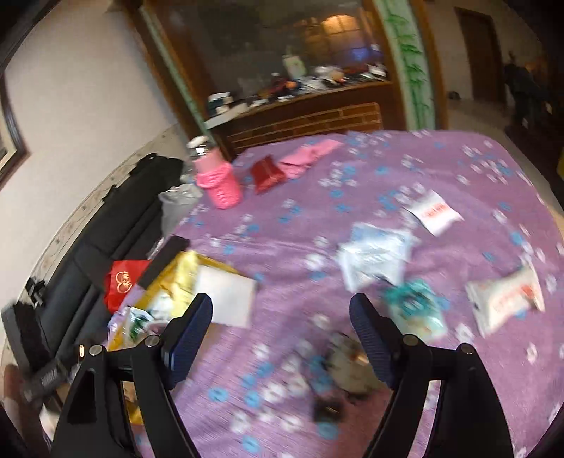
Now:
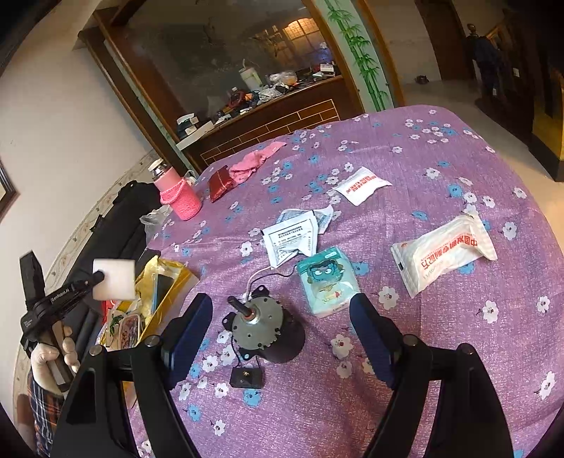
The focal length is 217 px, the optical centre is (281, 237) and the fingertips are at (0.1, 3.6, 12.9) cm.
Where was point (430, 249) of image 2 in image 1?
[501, 295]
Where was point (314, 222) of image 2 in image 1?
[400, 248]
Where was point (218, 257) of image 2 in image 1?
[276, 264]
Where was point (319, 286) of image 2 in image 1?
[409, 319]
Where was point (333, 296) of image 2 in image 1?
[422, 331]
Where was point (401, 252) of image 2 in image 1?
[478, 293]
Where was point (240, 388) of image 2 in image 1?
[315, 422]
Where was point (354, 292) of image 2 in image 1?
[440, 328]
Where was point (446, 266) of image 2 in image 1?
[508, 311]
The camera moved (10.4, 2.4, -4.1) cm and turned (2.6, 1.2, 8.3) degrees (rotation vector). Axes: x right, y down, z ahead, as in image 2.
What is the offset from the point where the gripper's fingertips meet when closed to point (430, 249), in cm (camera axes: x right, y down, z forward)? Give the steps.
Same point in image 1: (501, 295)
Lens distortion: too large to triangulate
Estimated depth ≈ 17.8 cm
Right of the camera ≈ 14.8 cm
Down from the camera ≈ 1.2 cm
From the fingertips = (right, down, depth) - fingertips = (14.8, 1.2, 17.8) - (0.1, 3.6, 12.9) = (14.7, -2.4, 4.9) cm
Would the fingertips close on that exact spot? no
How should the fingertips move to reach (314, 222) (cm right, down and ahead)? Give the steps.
Same point in image 1: (400, 248)
Lens distortion: too large to triangulate
Estimated depth ≈ 29.2 cm
Right of the camera = (x - centre x) · depth / focal length = (314 - 281) · 29.2 / 217 = 4.4 cm
Down from the camera = (y - centre y) · depth / focal length = (222 - 237) · 29.2 / 217 = -2.0 cm
From the fingertips = (right, down, depth) - fingertips = (4.4, -2.0, 29.2) - (0.1, 3.6, 12.9) = (4.3, -5.6, 16.3) cm
Would the fingertips close on that exact spot? no
